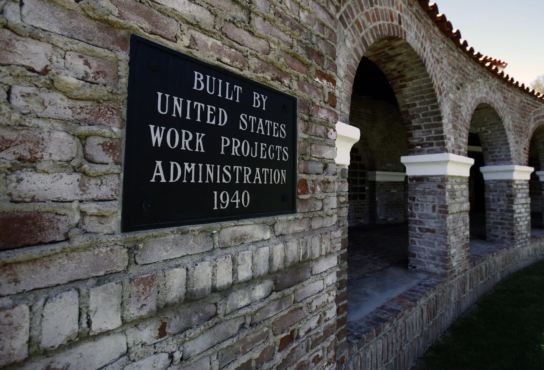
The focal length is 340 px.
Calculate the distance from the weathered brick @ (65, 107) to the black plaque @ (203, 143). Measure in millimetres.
274 mm
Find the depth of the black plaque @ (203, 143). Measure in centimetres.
78.3 cm
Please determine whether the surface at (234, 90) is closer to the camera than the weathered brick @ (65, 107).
Nope
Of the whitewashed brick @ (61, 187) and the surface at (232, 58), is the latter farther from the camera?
Yep
